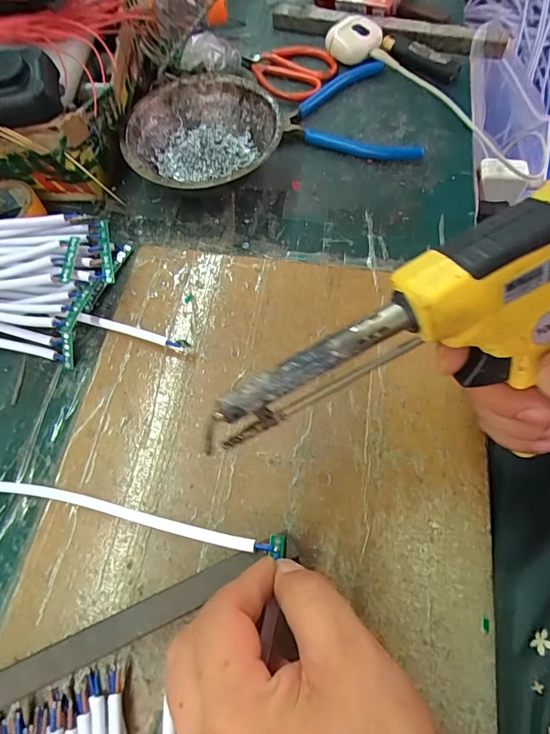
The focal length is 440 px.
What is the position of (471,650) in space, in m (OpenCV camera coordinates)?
(0.101, 0.146, 0.227)

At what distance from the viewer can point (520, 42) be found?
1088 mm

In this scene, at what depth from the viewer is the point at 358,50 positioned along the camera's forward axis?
43.1 cm

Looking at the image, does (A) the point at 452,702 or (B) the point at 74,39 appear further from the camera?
(B) the point at 74,39

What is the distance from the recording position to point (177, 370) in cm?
30.0

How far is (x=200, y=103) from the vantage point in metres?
0.390

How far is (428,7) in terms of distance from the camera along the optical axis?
1.530ft

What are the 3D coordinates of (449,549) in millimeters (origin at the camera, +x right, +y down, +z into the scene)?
(98, 102, 248)

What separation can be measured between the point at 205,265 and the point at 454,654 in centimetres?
29.1

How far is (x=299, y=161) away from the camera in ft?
1.277

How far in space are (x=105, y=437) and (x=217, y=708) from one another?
0.582ft

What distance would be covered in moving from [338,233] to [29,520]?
0.295m

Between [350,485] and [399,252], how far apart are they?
0.184m

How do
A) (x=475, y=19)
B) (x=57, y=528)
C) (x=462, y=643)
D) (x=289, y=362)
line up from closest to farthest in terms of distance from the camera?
(x=289, y=362) < (x=462, y=643) < (x=57, y=528) < (x=475, y=19)

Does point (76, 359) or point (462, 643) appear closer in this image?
point (462, 643)

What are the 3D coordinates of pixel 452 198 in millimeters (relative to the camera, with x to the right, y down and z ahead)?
(147, -140, 366)

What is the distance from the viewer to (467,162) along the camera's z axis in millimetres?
378

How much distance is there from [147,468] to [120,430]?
0.032m

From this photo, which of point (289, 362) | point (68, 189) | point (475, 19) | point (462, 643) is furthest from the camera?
point (475, 19)

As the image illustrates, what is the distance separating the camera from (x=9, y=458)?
283 millimetres

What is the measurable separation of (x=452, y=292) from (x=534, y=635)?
161 mm

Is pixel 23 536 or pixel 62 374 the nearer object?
pixel 23 536

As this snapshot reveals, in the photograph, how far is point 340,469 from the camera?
269mm
